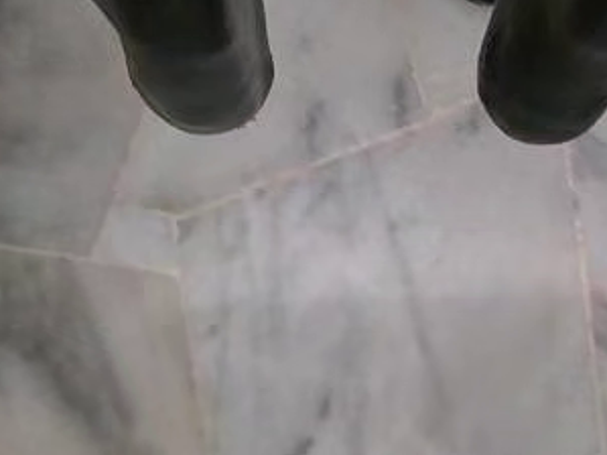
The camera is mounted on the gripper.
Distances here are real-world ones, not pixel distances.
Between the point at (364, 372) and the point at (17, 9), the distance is 38.7 centimetres.
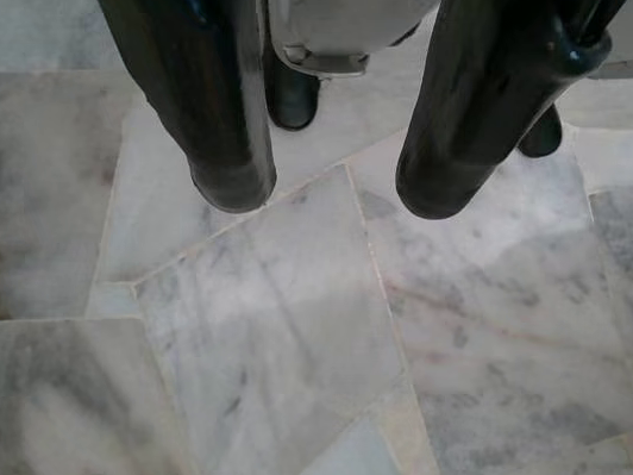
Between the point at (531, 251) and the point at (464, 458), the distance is 30.6 centimetres.
